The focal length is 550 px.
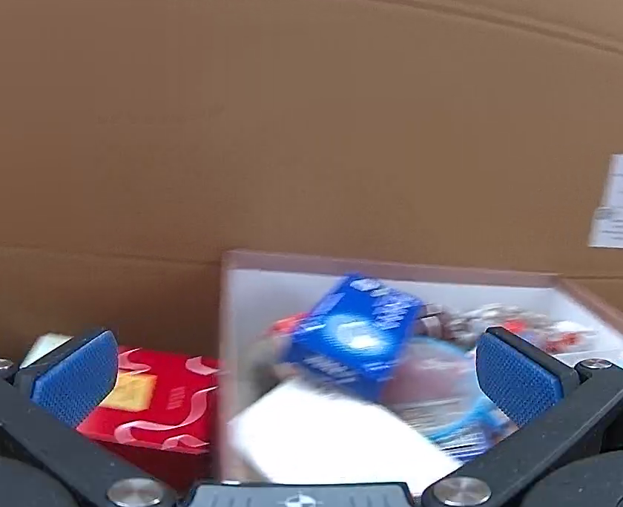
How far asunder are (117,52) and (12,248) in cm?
17.7

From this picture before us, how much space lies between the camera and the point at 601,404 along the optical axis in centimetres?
7.6

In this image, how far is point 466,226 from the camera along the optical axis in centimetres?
44.7

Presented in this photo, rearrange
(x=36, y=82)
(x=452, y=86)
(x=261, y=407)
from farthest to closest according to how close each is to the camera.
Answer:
1. (x=452, y=86)
2. (x=36, y=82)
3. (x=261, y=407)

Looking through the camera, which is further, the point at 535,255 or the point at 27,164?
the point at 535,255

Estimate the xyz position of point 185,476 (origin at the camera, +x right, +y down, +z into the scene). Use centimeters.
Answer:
(-7.7, 14.1, 32.3)

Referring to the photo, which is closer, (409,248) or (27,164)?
(27,164)

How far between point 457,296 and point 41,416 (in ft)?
1.37

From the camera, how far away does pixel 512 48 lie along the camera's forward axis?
0.40 metres

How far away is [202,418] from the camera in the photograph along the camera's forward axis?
34.4cm

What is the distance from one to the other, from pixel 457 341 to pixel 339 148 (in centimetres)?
17.2

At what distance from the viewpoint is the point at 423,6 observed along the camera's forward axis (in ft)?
1.25

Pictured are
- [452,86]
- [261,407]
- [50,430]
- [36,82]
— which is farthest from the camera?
[452,86]

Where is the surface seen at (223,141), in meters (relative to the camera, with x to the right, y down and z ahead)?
(-0.064, -0.081, 0.395)

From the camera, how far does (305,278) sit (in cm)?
43.2

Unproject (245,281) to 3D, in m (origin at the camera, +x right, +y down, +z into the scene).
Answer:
(-0.050, 0.022, 0.422)

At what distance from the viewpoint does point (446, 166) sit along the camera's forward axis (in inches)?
16.82

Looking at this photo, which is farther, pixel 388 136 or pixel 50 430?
pixel 388 136

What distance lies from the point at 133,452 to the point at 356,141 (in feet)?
0.88

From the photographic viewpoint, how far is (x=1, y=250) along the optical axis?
1.304 feet

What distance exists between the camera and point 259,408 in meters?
0.27

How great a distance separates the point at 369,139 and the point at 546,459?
1.192 ft

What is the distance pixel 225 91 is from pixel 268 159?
5.9cm
